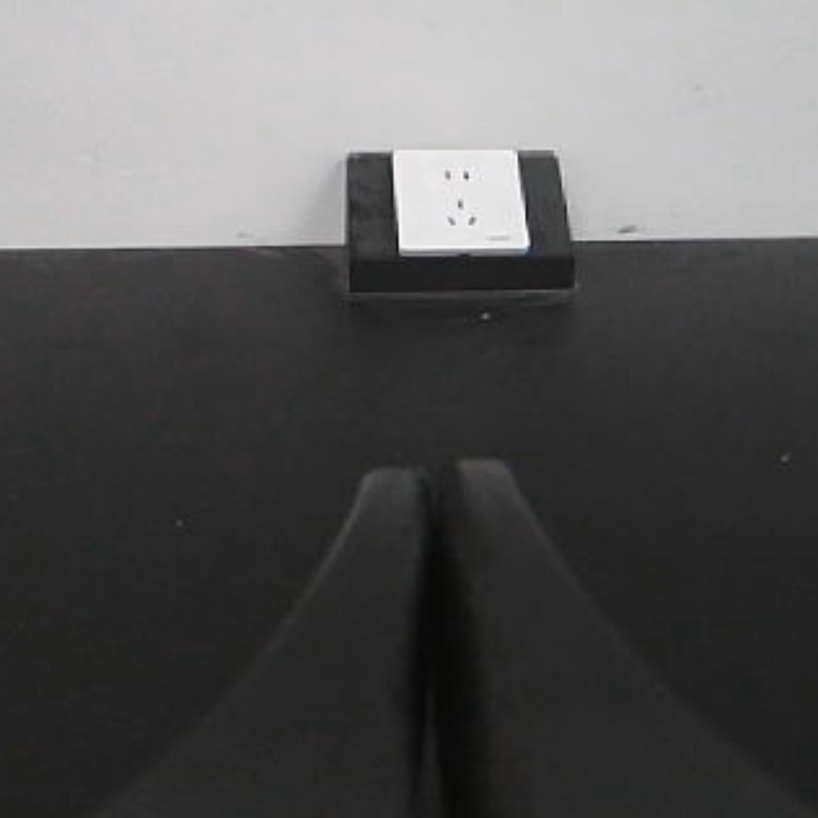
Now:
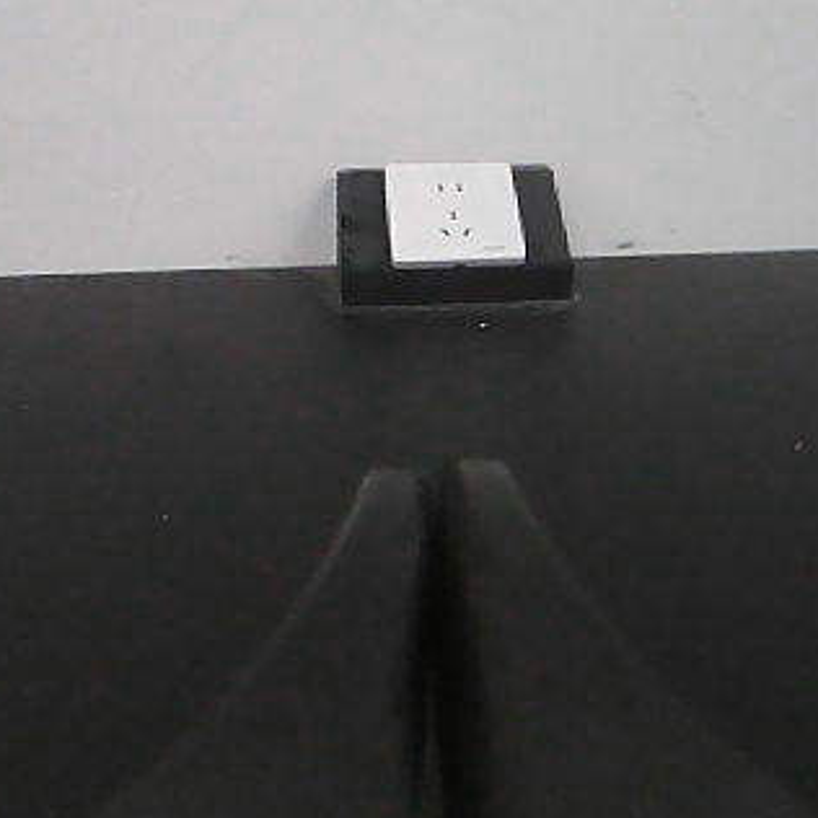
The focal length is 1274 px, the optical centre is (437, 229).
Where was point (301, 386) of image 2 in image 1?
[309, 378]
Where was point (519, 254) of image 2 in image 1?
[522, 244]
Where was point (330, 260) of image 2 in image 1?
[339, 241]
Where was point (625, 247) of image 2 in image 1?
[626, 231]
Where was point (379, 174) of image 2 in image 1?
[387, 160]
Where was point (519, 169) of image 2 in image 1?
[524, 156]
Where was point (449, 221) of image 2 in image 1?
[455, 209]
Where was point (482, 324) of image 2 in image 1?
[485, 313]
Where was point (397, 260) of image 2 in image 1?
[403, 247]
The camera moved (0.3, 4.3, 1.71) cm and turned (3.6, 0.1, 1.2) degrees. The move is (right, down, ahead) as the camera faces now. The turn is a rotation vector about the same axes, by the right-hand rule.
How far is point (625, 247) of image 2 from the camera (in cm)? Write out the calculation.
Same point in image 1: (626, 231)
Lens distortion: small
Without the rotation = (626, 231) rotated by (-3.6, -0.1, -1.2) degrees = (625, 307)
Parallax in y = 307 − 247 = 60 px
Pixels from centre = 307 − 229 = 78 px
Depth = (focal length × move down − pixels from centre × move ahead) / parallax = (1274 × 4.3 − 78 × 1.71) / 60 = (5478.2 − 133.38) / 60 = 5344.82 / 60 = 89.1 cm
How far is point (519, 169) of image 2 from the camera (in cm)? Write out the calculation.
Same point in image 1: (524, 156)
Lens distortion: small
Without the rotation = (524, 156) rotated by (-3.6, -0.1, -1.2) degrees = (521, 234)
Parallax in y = 234 − 169 = 65 px
Pixels from centre = 234 − 229 = 5 px
Depth = (focal length × move down − pixels from centre × move ahead) / parallax = (1274 × 4.3 − 5 × 1.71) / 65 = (5478.2 − 8.55) / 65 = 5469.65 / 65 = 84.1 cm
